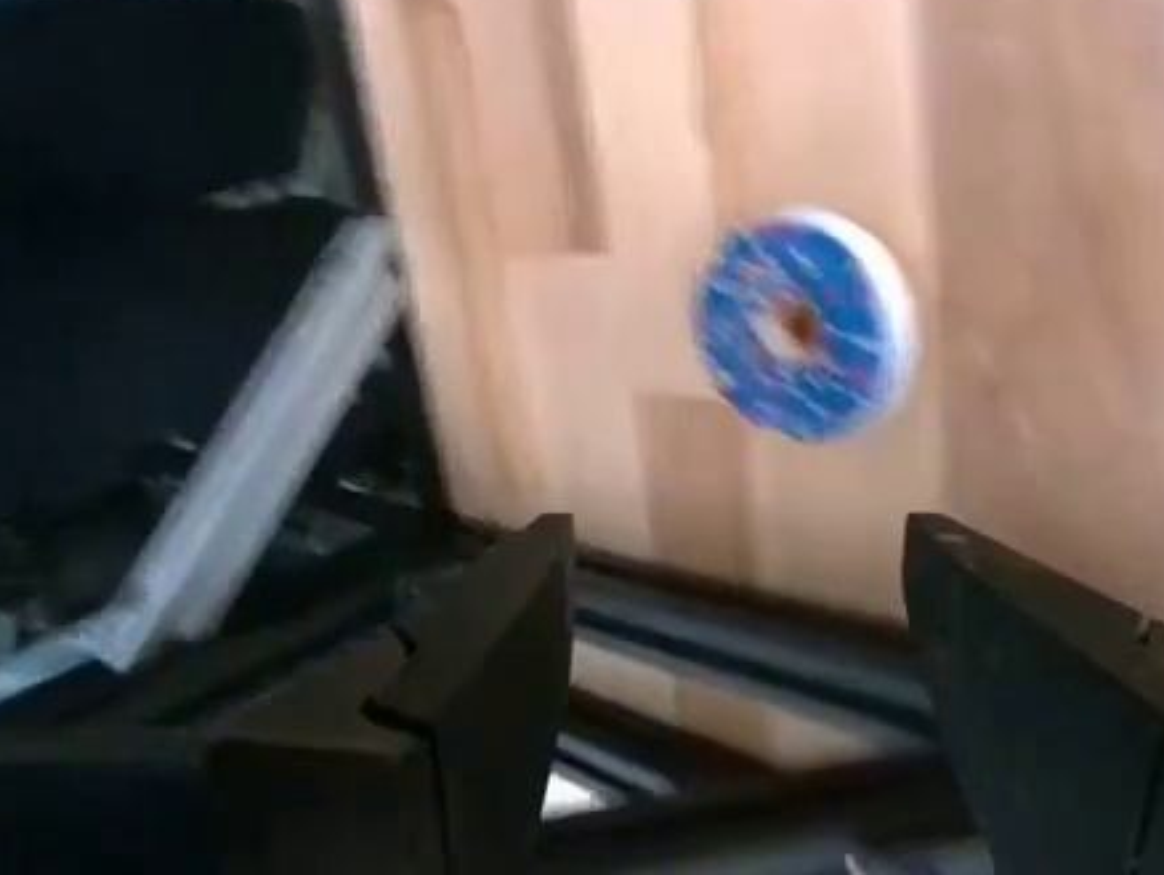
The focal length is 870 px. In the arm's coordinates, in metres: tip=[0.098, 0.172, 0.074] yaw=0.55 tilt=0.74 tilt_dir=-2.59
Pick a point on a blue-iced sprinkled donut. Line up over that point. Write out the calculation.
Blue-iced sprinkled donut: at (803, 307)
Going straight down, the gripper lands at: (1036, 369)
Error right in the picture: about -0.041 m
Error up in the picture: about 0.010 m
Picture right, in the arm's axes = (cos(yaw), sin(yaw)) = (cos(0.55), sin(0.55)) = (0.853, 0.523)
Picture up, in the arm's axes = (-sin(yaw), cos(yaw)) = (-0.523, 0.853)
Move = error right * picture right + error up * picture up = -0.041 * (0.853, 0.523) + 0.010 * (-0.523, 0.853) = (-0.040, -0.013) m
New position = tip + move = (0.098, 0.172) + (-0.040, -0.013) = (0.058, 0.159) m
Distance to move = sqrt((-0.040)^2 + (-0.013)^2) = 0.042 m
Already lined up (within 0.02 m)? 0.042 >= 0.02, so no
